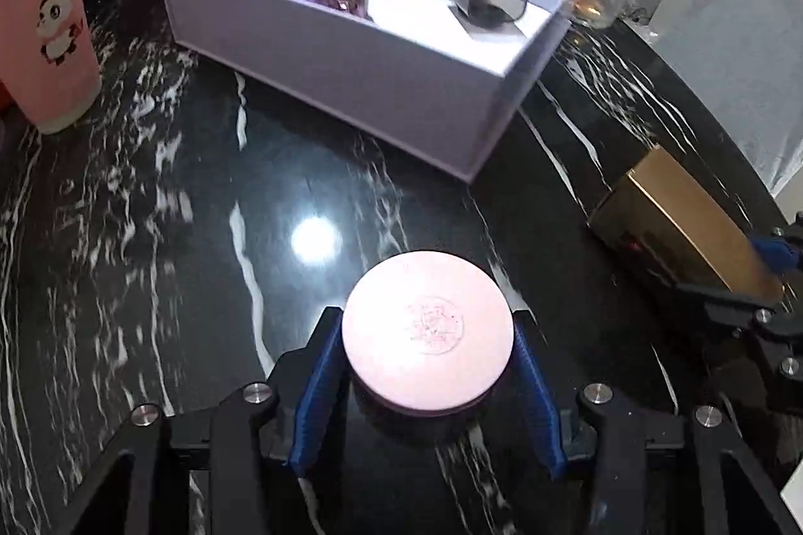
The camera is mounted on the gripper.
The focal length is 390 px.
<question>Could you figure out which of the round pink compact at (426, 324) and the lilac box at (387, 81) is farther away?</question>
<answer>lilac box</answer>
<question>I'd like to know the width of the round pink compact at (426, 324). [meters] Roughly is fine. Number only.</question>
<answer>0.05</answer>
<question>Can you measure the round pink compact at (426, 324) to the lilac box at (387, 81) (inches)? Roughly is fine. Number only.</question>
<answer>4</answer>
